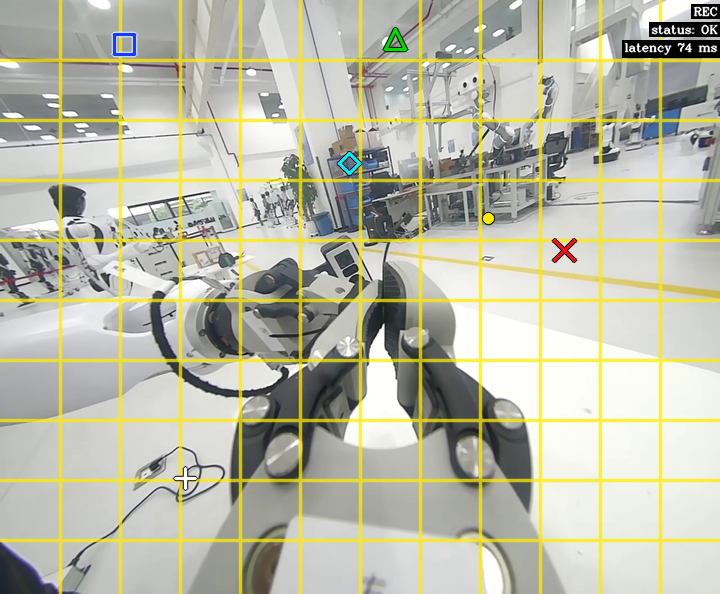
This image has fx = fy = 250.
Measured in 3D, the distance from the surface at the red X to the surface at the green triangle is 6.8 m.
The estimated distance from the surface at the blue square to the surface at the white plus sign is 8.0 m.
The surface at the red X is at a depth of 2.5 m.
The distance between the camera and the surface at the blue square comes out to 4.9 m.
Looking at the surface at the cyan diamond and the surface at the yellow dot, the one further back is the surface at the cyan diamond.
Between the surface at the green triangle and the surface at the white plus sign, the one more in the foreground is the surface at the white plus sign.
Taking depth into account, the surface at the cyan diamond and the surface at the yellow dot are 2.7 m apart.
